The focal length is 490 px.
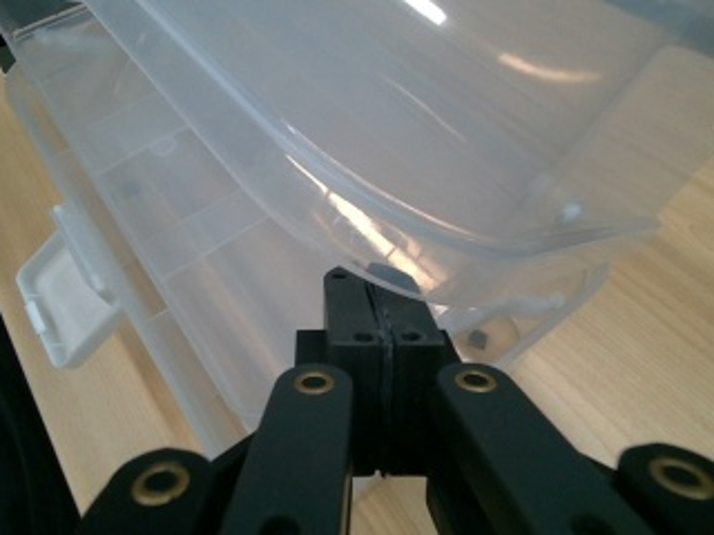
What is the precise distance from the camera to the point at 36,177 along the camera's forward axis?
374mm

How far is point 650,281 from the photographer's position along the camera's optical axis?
324 mm

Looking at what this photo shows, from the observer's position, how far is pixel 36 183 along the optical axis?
1.215ft

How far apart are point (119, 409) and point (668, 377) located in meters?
0.32

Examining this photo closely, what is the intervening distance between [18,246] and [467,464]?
1.254 feet

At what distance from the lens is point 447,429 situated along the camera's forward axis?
6.7cm

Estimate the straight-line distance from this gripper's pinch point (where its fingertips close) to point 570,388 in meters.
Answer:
0.22

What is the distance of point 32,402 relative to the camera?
0.30m

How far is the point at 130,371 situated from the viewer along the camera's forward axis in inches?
11.27

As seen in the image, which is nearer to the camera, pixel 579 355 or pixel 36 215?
pixel 579 355

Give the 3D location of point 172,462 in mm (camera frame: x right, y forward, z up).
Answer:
(-22, 56, -23)

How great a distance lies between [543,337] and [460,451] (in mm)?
259

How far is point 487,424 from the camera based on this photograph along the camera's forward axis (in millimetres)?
62

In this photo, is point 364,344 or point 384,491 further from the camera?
point 384,491

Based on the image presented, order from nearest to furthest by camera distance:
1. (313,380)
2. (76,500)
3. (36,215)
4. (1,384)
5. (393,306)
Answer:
1. (313,380)
2. (393,306)
3. (76,500)
4. (1,384)
5. (36,215)

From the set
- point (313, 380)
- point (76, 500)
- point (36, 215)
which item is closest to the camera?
point (313, 380)

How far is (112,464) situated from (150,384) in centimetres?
4.7

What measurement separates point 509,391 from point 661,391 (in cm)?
26.8

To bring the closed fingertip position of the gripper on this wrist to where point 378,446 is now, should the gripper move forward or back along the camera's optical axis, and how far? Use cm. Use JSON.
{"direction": "back", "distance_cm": 3.0}

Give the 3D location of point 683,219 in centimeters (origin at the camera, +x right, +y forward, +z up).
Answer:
(22.7, 35.1, 3.3)

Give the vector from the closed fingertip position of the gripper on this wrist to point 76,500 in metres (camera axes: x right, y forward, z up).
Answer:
(-0.150, 0.134, -0.118)

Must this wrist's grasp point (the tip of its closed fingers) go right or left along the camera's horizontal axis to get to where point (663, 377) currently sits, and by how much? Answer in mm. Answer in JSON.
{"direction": "right", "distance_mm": 174}

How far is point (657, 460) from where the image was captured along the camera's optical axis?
0.191 feet

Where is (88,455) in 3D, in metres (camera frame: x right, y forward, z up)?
(-0.150, 0.260, -0.105)

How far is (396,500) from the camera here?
0.25 m

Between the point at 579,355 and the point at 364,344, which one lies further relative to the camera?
the point at 579,355

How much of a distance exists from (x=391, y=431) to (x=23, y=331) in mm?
313
